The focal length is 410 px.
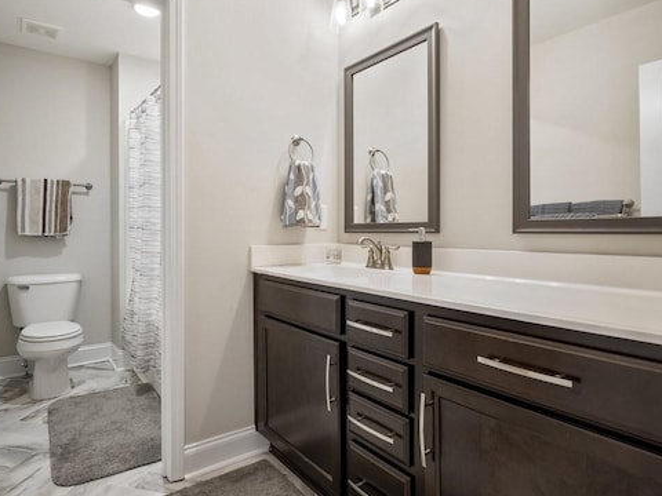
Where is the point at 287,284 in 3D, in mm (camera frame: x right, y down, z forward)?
(-186, 150, 1696)

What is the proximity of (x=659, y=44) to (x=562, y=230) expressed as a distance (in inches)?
22.6

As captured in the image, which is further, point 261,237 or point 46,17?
point 46,17

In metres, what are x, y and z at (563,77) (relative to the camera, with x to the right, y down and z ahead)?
(0.76, -0.56, 1.43)

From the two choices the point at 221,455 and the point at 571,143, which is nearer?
the point at 571,143

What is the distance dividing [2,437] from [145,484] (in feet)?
2.98

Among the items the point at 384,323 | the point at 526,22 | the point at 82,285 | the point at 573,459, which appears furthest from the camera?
the point at 82,285

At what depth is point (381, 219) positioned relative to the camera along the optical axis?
204 centimetres

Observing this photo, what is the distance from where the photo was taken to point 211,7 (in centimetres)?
177

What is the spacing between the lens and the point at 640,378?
2.61ft

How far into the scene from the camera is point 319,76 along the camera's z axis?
2.17 meters

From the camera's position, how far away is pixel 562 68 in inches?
56.4

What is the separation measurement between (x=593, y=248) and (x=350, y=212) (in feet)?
3.63

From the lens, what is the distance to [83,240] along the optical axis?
3033 mm

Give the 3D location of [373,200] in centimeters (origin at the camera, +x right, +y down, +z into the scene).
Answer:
(20, -24, 209)

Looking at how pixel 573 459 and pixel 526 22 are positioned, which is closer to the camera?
pixel 573 459

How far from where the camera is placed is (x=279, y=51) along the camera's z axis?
200 cm

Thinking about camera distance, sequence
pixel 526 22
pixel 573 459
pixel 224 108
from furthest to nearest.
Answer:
pixel 224 108
pixel 526 22
pixel 573 459

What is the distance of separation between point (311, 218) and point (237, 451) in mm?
1135

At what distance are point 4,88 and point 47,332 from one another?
5.89ft

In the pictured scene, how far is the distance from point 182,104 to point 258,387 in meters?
1.32

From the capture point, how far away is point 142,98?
10.0 ft

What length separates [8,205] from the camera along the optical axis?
2746mm
